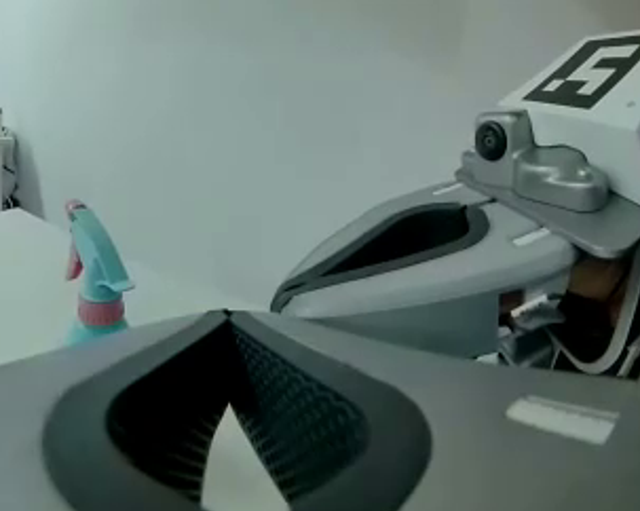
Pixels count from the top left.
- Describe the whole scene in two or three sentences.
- Two grey grippers with dark, pointed finger loops are in view, one in the foreground and another behind it on the right with a small camera and a black-and-white marker above it. A spray bottle stands on a white surface to the left. Behind everything is a plain, pale wall.
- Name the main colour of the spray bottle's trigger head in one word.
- Turquoise
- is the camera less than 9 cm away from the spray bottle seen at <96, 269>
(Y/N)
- N
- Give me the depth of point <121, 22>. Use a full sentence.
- Point <121, 22> is at a depth of 88.5 cm.
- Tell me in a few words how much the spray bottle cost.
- Can't tell from the photo.
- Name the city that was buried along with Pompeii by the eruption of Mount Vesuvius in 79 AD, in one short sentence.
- Herculaneum was buried along with Pompeii.
